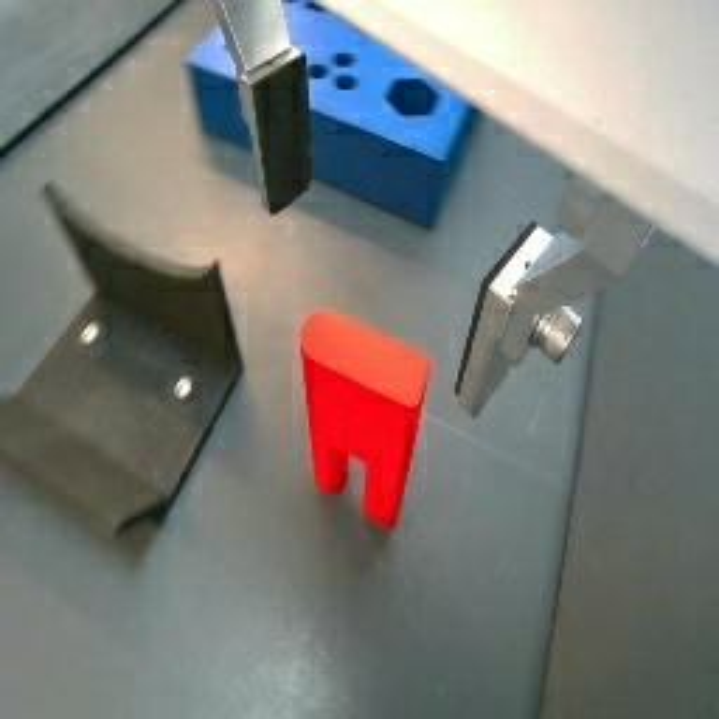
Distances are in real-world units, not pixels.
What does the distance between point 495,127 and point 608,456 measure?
0.27 m

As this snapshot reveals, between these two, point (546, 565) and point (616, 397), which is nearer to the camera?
point (546, 565)

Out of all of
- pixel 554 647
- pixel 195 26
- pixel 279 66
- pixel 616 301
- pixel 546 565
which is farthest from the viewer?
pixel 195 26

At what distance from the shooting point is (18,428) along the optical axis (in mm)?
241

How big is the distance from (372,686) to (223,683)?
7.2cm

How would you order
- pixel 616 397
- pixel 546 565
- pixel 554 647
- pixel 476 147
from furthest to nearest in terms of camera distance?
pixel 476 147, pixel 616 397, pixel 546 565, pixel 554 647

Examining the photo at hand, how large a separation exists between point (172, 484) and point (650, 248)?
33.2cm

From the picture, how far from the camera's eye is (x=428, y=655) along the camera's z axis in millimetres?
217

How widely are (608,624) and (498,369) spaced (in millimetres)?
139

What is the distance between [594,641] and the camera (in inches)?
7.82

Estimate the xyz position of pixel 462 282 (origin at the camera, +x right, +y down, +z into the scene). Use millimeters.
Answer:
(82, -43, 325)

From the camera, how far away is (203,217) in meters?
0.35

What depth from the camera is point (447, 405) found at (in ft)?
0.92

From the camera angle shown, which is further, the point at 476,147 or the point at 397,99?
the point at 476,147

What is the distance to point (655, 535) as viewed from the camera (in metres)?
0.20

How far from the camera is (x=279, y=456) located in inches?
10.34

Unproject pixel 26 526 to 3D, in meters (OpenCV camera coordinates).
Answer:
(-0.181, 0.070, 0.242)

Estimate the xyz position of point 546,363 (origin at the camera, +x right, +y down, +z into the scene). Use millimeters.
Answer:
(131, 2, 294)

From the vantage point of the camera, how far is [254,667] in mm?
214

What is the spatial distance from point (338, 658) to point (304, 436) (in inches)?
3.74

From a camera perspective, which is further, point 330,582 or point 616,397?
point 616,397

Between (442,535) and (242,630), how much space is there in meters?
0.11

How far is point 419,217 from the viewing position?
1.134 ft
